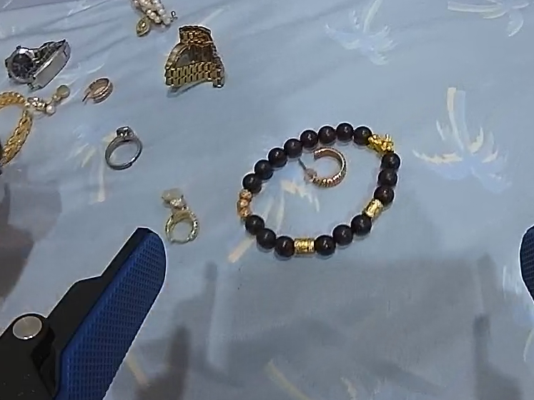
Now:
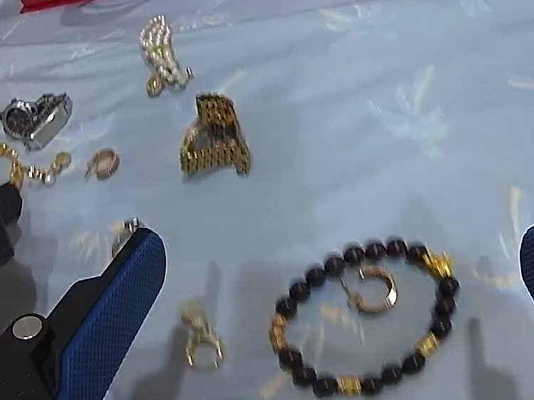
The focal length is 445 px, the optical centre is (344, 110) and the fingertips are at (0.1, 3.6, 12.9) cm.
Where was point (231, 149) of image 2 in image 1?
[208, 66]
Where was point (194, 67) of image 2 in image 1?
[177, 10]
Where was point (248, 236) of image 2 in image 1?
[222, 131]
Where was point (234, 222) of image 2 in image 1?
[210, 122]
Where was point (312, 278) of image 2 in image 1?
[274, 159]
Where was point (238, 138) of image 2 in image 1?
[214, 58]
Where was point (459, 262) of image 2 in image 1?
[400, 143]
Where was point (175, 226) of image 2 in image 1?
[160, 129]
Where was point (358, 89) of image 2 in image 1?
[317, 16]
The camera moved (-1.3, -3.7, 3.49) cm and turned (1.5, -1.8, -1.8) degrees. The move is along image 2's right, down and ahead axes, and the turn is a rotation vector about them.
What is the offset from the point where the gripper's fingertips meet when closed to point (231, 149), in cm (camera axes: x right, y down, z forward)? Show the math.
Same point in image 1: (208, 66)
Lens distortion: small
Without the rotation = (208, 66) rotated by (-1.5, 1.8, 1.8) degrees = (225, 74)
Parallax in y = 74 - 149 = -75 px
Pixels from centre = 74 - 110 = -36 px
Depth = (focal length × move down - pixels from centre × move ahead) / parallax = (445 × (-3.7) - (-36) × 3.49) / (-75) = (-1646.5 - (-125.64)) / (-75) = -1520.86 / (-75) = 20.3 cm
Right of the camera = (x - centre x) × depth / focal length = (231 - 344) × 20.3 / 445 = -5.2 cm
Down from the camera = (y - centre y) × depth / focal length = (149 - 110) × 20.3 / 445 = 1.8 cm
Offset = (right, down, depth) - fingertips = (-5.2, 1.8, 20.3) - (0.1, 3.6, 12.9) = (-5.3, -1.8, 7.4) cm
Between the fingers? no
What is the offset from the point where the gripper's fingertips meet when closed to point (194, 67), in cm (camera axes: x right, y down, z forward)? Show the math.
Same point in image 1: (177, 10)
Lens distortion: too large to triangulate
Depth by eye ≈ 24.2 cm
Right of the camera ≈ -8.5 cm
Down from the camera ≈ -2.4 cm
Offset = (right, down, depth) - fingertips = (-8.5, -2.4, 24.2) - (0.1, 3.6, 12.9) = (-8.6, -6.0, 11.3) cm
Between the fingers? no
